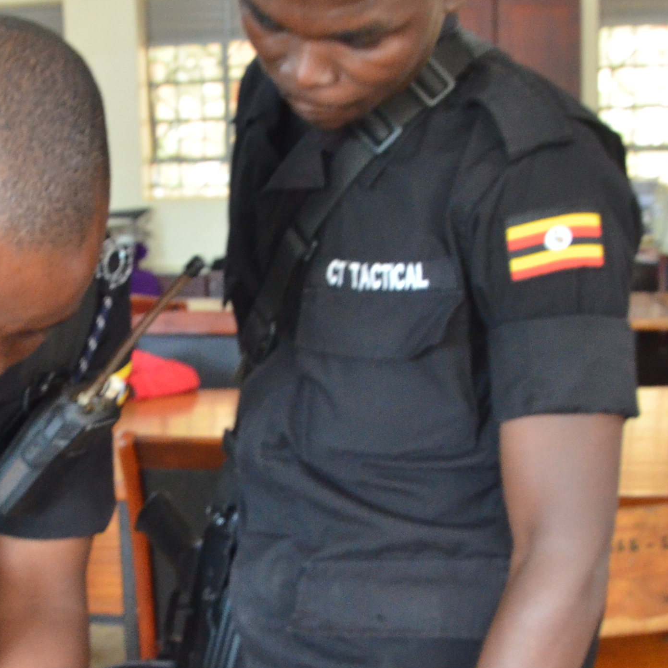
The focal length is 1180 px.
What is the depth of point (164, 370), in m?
2.93
